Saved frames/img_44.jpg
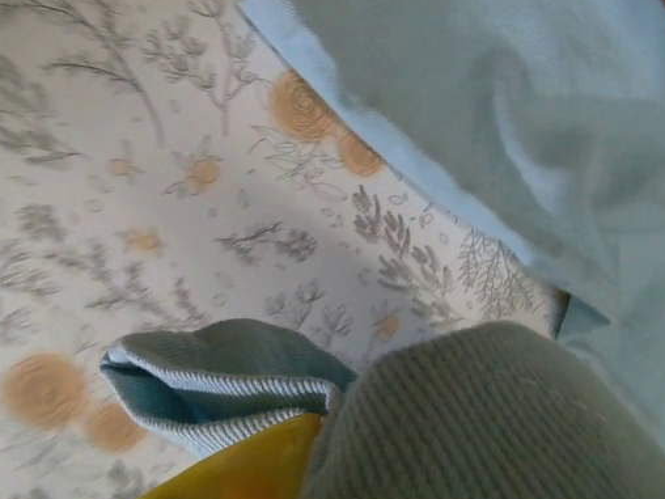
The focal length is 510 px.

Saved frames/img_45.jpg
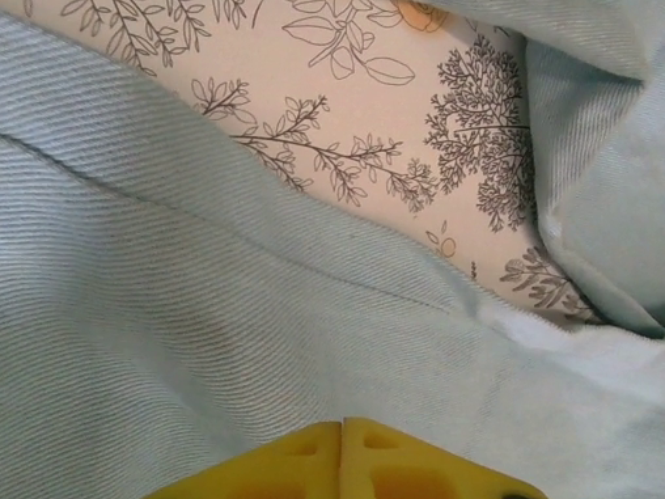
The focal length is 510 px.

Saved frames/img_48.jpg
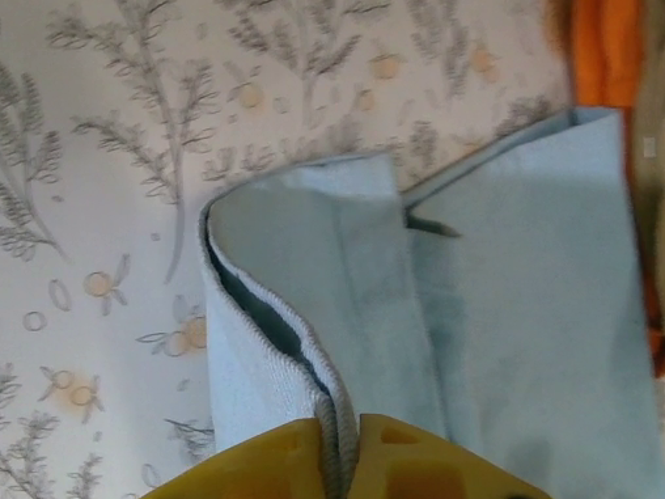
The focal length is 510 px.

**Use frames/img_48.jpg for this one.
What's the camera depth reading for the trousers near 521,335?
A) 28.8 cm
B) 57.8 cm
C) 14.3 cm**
A)

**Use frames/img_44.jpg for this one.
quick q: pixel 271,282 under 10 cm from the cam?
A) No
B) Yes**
A)

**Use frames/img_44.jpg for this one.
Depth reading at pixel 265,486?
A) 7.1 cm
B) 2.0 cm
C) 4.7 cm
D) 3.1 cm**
A)

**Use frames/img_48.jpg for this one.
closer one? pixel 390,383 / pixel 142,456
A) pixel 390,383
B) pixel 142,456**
B)

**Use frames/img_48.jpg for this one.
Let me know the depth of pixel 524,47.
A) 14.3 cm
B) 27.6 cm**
B)

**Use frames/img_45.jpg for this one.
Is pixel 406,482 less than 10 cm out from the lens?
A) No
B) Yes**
B)

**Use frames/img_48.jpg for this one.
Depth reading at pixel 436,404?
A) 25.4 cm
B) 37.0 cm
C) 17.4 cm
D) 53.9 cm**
A)

